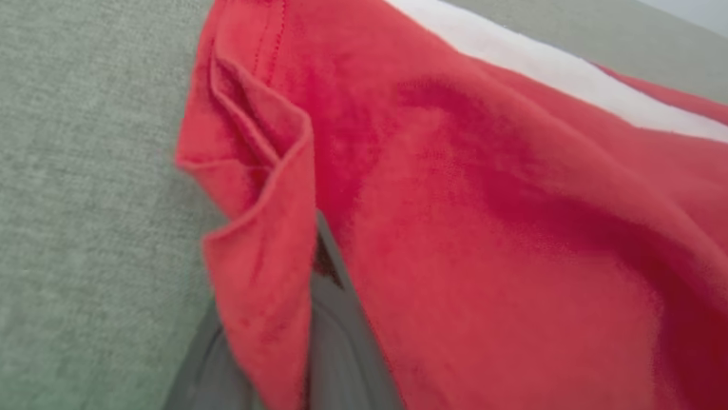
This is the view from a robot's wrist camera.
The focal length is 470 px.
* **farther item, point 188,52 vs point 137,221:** point 188,52
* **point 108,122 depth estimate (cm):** 11
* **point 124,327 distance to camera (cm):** 9
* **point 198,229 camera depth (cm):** 11
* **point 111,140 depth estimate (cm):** 11
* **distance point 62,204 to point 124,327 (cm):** 3
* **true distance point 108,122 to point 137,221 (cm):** 3
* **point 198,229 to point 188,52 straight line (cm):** 6
